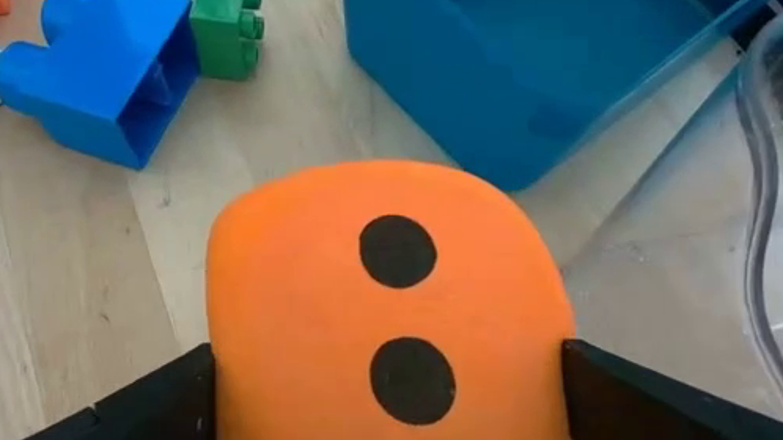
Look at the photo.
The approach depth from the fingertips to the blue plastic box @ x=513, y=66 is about 68 mm.
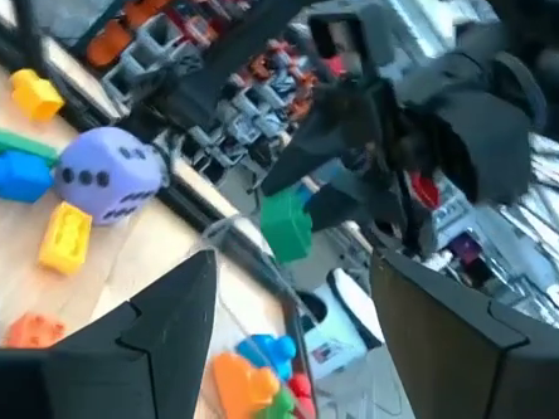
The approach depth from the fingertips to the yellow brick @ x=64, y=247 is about 223 mm.
